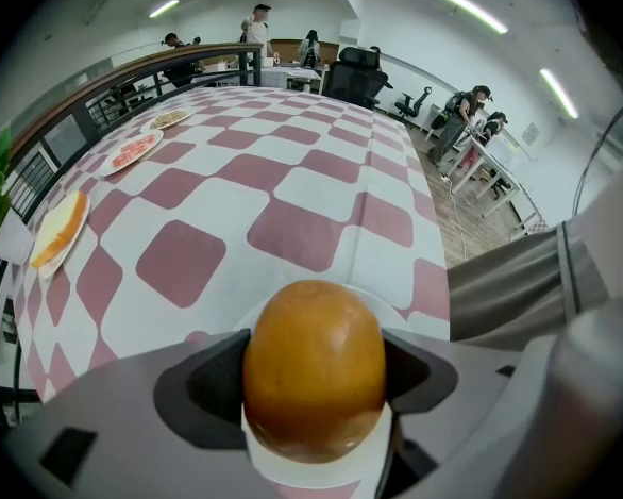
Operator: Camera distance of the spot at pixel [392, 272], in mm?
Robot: 152 millimeters
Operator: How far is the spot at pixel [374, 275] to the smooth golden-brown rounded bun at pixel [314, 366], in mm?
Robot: 107 millimeters
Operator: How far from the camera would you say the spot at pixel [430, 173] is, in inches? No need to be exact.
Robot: 75 inches
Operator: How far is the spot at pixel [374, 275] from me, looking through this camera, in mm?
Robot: 147 millimeters
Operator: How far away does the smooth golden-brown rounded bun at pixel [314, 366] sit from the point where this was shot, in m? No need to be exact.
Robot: 0.06 meters
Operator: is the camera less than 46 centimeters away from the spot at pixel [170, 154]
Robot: yes
